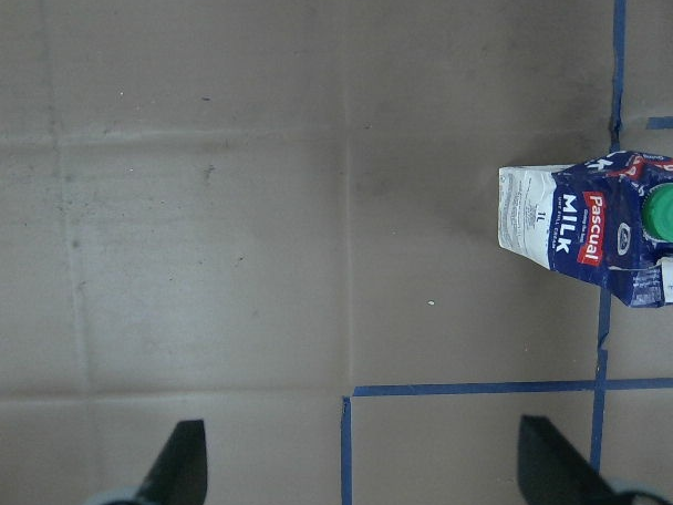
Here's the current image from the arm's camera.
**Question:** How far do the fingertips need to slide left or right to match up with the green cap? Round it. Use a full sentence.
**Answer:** In the left-right direction, the green cap is displaced from the claw by 6 inches right.

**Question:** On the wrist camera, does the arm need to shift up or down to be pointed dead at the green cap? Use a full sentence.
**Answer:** In the wrist camera frame, the gripper points at the green cap by going up.

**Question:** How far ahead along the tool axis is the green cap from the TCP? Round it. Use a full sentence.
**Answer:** Projected onto the approach axis, the distance from the fingertips to the green cap comes to 4 inches.

